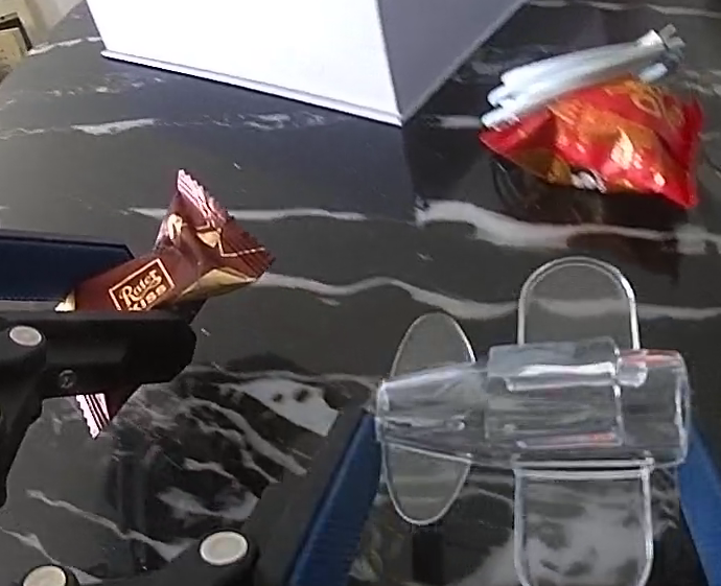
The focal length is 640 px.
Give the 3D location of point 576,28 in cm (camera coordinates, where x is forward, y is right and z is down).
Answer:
(26.5, 9.5, -12.2)

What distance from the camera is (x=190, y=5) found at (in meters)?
0.27

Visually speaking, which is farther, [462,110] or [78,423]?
[462,110]

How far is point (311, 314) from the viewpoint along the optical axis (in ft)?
0.65

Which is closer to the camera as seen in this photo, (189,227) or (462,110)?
(189,227)

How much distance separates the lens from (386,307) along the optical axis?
19.2cm

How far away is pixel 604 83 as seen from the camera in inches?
7.15

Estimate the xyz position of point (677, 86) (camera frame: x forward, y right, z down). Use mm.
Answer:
(226, 125, -84)

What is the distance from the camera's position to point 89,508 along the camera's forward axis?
6.86 inches

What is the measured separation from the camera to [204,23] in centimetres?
27.3

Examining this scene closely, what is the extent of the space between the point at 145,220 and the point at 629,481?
0.20 metres

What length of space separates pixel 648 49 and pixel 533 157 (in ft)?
0.17

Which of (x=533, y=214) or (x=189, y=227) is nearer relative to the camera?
(x=189, y=227)

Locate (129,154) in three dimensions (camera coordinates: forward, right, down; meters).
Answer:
(0.280, -0.110, -0.061)

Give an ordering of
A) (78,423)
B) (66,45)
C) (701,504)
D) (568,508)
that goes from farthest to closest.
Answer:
(66,45)
(78,423)
(568,508)
(701,504)

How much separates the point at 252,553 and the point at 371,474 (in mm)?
37

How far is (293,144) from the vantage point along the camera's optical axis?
25.2 cm

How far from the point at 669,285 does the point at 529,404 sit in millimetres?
88

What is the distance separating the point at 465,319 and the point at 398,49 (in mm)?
107

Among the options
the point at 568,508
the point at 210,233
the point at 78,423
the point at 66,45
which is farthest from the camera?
the point at 66,45

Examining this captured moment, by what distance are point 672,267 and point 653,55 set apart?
70mm

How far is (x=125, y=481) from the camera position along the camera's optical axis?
17.7 centimetres

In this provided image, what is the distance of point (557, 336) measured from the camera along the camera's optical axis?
0.13 meters
